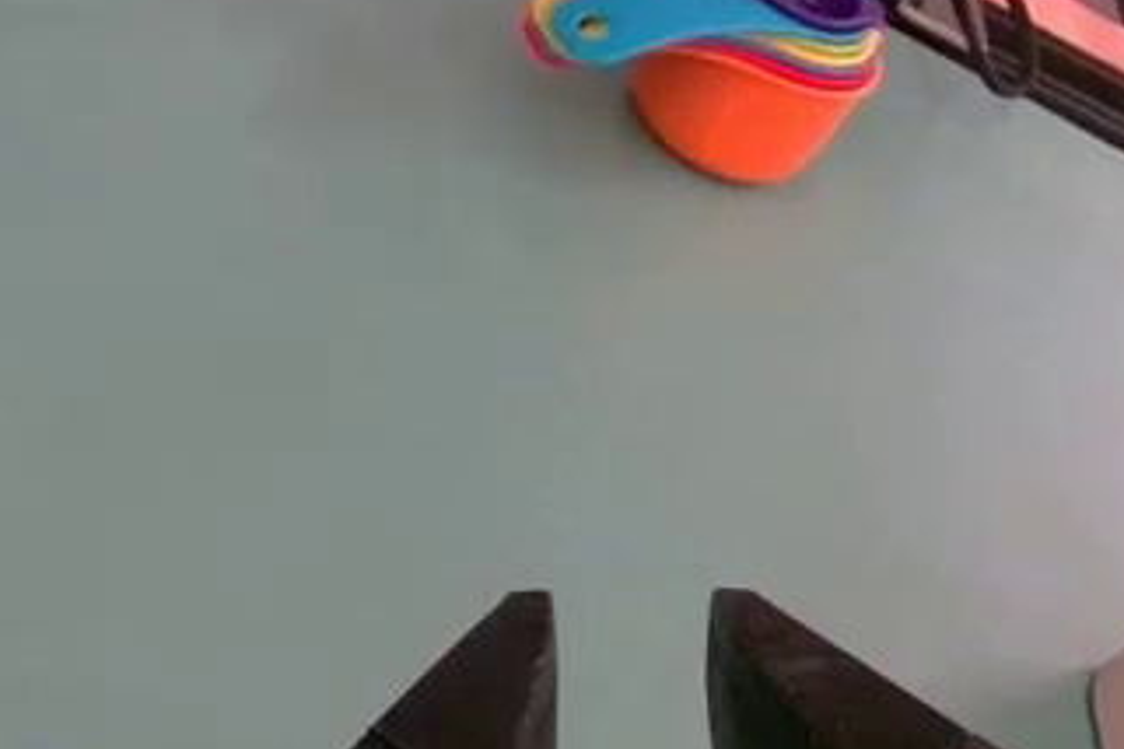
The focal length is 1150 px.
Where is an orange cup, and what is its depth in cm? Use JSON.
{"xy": [744, 120], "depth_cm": 40.9}
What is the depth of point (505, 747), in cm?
7.4
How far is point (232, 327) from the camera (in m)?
0.31
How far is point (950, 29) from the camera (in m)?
0.56
